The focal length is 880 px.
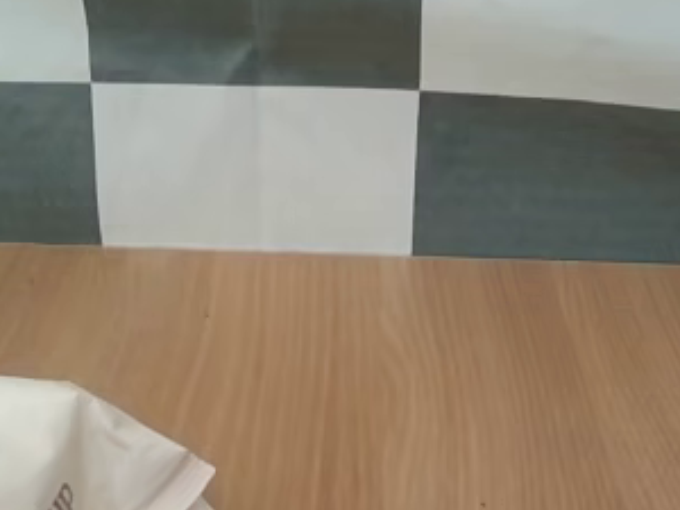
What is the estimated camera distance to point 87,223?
44.4 cm

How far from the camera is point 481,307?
406 mm

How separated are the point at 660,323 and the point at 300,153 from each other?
0.610 ft

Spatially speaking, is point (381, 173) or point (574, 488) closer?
point (574, 488)

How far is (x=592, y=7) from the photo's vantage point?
38.7 centimetres

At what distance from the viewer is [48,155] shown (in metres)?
0.435

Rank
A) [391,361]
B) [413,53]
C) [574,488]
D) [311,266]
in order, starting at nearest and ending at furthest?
[574,488]
[391,361]
[413,53]
[311,266]

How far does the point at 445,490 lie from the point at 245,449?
0.074 metres

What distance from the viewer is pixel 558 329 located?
39.0 cm

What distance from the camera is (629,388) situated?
0.353 meters

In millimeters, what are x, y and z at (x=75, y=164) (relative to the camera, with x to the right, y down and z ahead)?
(-129, -44, 436)

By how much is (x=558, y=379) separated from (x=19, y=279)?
252 mm

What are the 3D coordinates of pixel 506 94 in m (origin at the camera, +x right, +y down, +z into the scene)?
(0.076, -0.072, 0.412)

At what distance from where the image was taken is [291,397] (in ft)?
1.122

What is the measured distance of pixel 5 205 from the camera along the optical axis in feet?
1.448

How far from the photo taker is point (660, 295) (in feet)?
1.372

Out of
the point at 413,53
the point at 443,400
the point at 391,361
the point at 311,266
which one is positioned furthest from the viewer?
the point at 311,266

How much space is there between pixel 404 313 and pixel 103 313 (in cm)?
13.5

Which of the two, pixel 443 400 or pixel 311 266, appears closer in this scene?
pixel 443 400

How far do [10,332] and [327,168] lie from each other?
0.545ft

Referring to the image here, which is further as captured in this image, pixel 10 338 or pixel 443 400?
pixel 10 338

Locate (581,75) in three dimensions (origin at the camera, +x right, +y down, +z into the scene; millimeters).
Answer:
(107, -78, 403)

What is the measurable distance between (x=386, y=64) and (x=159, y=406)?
0.187 m
